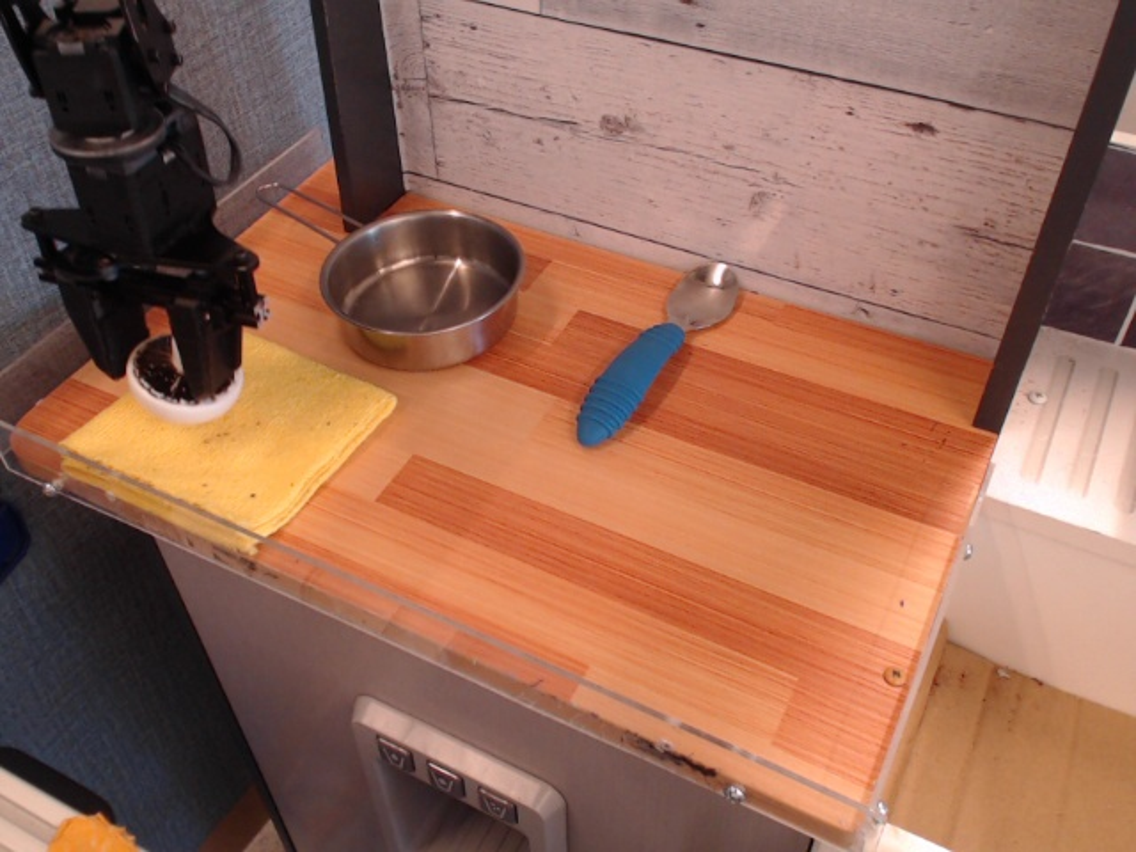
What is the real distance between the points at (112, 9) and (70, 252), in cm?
9.7
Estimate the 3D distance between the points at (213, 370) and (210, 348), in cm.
1.2
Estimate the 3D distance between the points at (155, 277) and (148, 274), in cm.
0.4
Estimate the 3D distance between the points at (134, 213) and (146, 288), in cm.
4.0
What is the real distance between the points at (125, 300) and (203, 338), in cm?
5.7
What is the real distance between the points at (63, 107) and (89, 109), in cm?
0.9
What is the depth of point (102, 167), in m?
0.386
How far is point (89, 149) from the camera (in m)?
0.375
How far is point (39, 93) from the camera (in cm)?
37.9
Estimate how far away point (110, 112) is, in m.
0.374
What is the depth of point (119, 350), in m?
0.455
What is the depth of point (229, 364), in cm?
45.5
